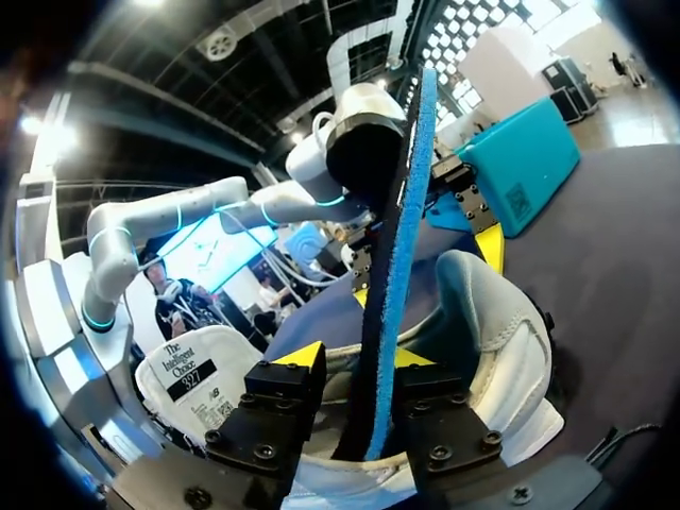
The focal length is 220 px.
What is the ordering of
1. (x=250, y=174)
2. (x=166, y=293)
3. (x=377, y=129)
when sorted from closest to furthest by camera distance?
(x=377, y=129) < (x=166, y=293) < (x=250, y=174)

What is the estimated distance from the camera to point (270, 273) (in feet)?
13.366

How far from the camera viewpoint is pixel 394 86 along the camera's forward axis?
5931mm

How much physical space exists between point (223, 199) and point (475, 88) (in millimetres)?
6630

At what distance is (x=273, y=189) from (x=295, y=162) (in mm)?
184

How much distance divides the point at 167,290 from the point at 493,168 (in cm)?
180.5

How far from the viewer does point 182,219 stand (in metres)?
0.433

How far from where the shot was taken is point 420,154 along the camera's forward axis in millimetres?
64

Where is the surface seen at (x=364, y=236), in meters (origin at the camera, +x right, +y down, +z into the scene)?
(0.009, -0.023, 0.206)

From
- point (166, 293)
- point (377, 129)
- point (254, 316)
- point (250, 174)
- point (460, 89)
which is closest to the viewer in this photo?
point (377, 129)

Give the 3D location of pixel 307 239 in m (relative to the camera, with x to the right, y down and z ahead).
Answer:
(-0.672, -0.309, 3.118)

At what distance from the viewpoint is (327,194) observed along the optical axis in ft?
1.165

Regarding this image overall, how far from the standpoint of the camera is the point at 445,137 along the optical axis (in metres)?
5.969

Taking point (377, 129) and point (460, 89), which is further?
point (460, 89)

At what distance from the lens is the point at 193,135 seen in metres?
3.777

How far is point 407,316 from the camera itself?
0.313 meters

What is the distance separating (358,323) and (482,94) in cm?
660.1

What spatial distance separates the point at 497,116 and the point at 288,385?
6.683 metres

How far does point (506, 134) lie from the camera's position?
0.231m

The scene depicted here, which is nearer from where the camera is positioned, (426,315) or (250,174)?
(426,315)

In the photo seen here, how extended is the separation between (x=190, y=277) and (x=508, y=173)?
214.2cm

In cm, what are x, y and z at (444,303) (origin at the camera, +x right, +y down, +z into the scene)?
(4.5, 2.1, 10.5)

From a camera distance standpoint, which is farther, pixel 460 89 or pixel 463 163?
pixel 460 89
